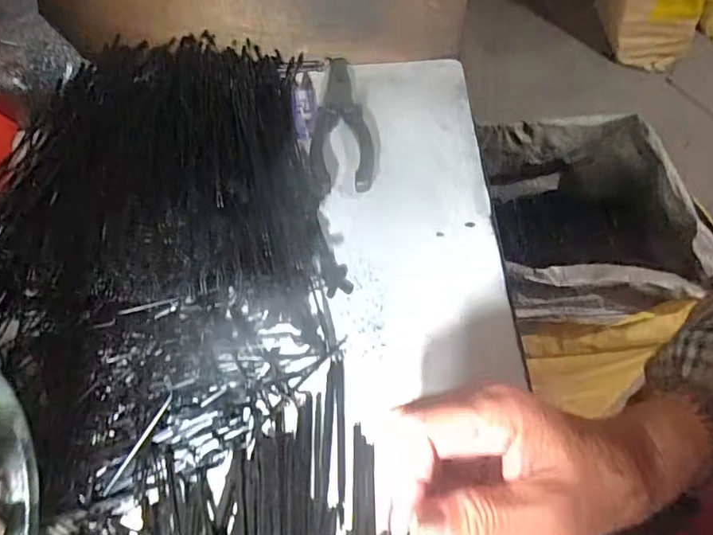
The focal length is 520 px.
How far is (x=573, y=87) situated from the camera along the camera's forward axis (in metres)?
1.831

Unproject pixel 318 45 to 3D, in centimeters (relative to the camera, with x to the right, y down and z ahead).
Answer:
(-3.8, -21.8, 51.5)

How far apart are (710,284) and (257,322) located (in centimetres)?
54.4

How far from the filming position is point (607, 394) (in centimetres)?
90.9

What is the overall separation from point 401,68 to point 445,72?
4.3cm

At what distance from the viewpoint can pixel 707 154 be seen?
1.961m

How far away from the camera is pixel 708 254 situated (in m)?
0.648

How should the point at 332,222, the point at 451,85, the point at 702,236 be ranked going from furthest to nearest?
the point at 702,236 > the point at 451,85 > the point at 332,222

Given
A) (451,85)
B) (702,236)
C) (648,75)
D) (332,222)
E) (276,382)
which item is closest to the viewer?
(276,382)

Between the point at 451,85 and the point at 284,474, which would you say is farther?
the point at 451,85

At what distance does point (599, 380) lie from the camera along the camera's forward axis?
2.787ft

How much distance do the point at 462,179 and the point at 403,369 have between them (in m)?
0.173

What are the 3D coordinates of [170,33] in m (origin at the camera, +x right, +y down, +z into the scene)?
(-0.181, -0.228, 0.497)

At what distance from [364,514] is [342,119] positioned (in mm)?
320

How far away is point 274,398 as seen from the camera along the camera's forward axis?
12.39 inches

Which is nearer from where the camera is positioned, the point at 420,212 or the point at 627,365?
the point at 420,212

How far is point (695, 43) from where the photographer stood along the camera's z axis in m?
1.904

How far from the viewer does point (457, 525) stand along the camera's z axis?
21.5 centimetres

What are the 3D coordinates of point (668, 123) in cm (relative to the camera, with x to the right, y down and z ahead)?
(108.2, -50.3, 193.0)

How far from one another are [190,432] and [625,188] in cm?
66.7

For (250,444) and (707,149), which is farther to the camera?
(707,149)

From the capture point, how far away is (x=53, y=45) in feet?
1.482

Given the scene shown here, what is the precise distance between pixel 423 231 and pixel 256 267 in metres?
0.127
